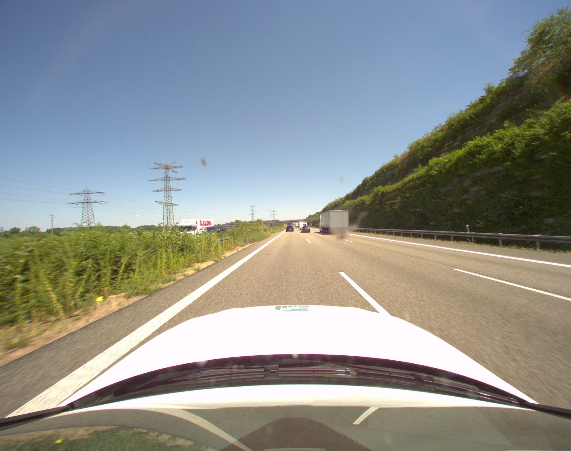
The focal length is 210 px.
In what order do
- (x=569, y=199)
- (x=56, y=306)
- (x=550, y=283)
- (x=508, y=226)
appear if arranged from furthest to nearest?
(x=508, y=226) > (x=569, y=199) > (x=550, y=283) > (x=56, y=306)

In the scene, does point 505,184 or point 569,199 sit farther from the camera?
point 505,184

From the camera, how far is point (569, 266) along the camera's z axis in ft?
23.7

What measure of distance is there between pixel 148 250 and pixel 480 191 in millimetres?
23823

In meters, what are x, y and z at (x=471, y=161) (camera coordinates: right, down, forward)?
(16.14, -5.48, 18.95)

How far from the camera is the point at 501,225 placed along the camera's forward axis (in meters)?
16.1

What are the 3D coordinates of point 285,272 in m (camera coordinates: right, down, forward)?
(-0.13, 1.56, 6.91)

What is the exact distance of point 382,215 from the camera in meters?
37.8

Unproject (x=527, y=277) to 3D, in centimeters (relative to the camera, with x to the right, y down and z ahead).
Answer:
(643, 141, 577)

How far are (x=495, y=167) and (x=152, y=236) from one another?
79.5 feet

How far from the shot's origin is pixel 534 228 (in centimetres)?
1335

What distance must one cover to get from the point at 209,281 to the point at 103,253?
250cm

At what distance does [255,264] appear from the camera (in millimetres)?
8733

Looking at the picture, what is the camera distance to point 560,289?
4.70m

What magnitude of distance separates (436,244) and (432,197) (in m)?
11.2

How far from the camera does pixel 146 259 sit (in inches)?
257

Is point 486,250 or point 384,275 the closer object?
point 384,275

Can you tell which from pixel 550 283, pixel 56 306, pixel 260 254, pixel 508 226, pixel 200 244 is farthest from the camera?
pixel 508 226

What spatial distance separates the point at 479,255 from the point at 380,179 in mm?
49033

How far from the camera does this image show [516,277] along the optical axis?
5735 mm

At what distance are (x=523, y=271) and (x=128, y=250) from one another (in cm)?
1139

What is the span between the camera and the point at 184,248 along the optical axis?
890 centimetres

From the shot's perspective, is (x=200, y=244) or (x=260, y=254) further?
(x=260, y=254)
